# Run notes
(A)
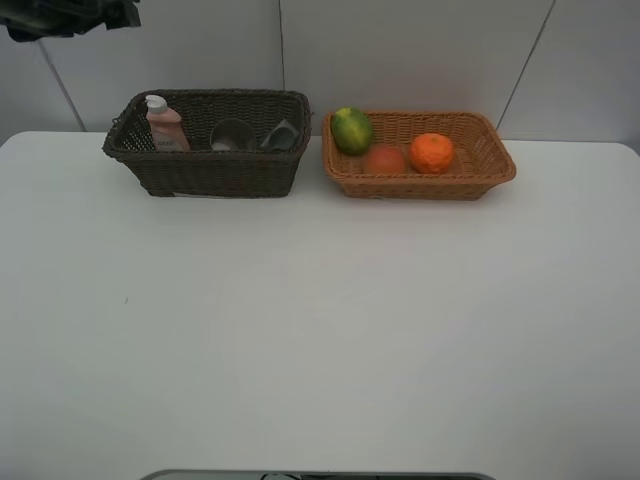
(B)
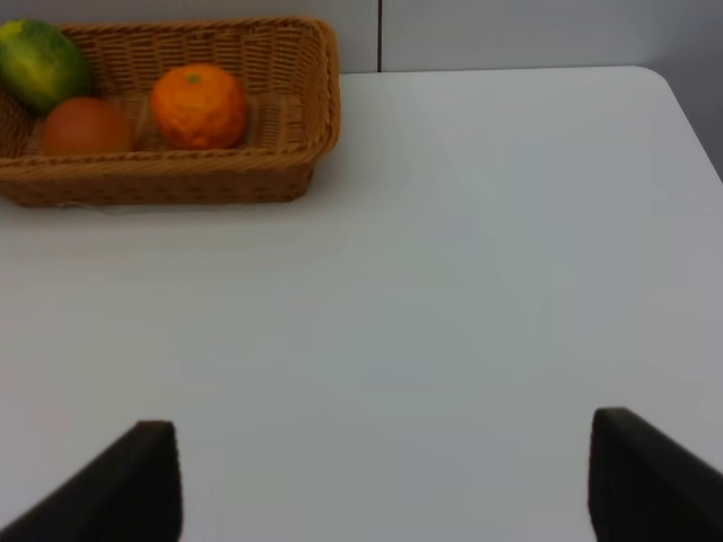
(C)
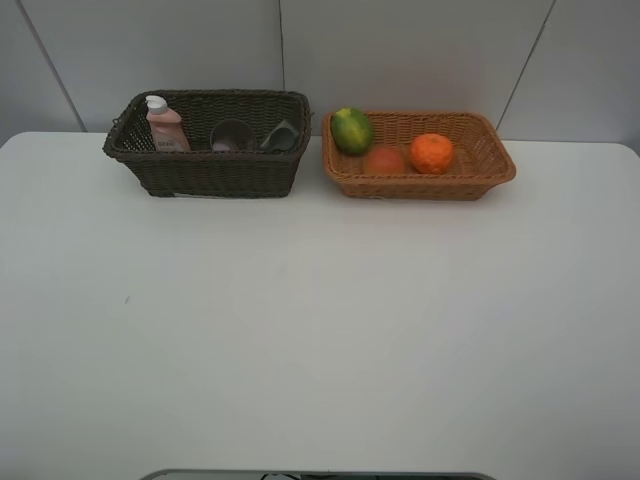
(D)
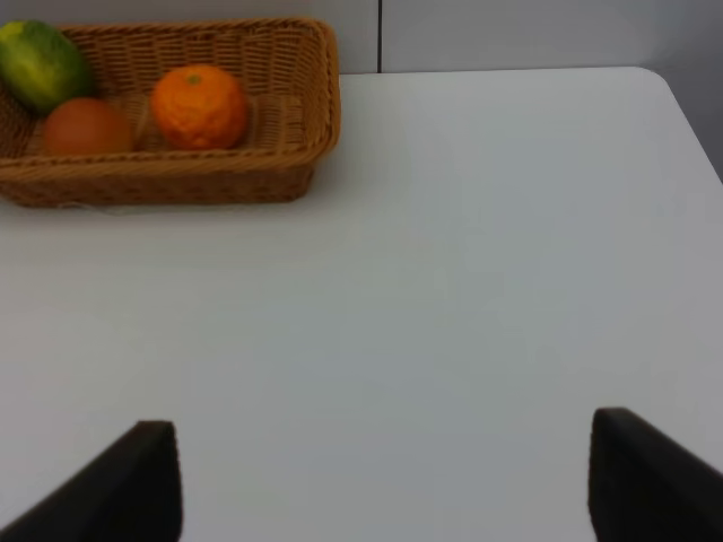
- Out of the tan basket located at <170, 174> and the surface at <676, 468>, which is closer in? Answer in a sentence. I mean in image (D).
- The surface at <676, 468> is in front.
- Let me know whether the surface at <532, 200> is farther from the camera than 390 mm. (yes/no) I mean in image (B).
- yes
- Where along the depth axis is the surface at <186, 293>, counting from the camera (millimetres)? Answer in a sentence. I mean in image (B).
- I'd say 491 mm.
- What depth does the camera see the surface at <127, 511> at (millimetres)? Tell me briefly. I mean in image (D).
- Maybe 105 mm.
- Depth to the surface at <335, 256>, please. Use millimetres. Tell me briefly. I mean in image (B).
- 515 mm.
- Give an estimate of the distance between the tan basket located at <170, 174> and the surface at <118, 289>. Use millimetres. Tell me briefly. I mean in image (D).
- Estimated: 91 mm.
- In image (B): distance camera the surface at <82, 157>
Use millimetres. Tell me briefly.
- Depth: 489 mm.
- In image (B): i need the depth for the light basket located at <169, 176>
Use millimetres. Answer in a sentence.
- That's 506 mm.
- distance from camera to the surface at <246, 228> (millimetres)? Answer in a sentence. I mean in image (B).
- Its depth is about 533 mm.
